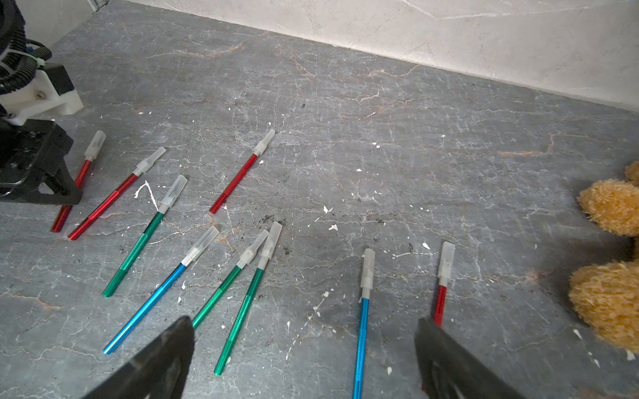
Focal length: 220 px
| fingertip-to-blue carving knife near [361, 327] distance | 155 millimeters |
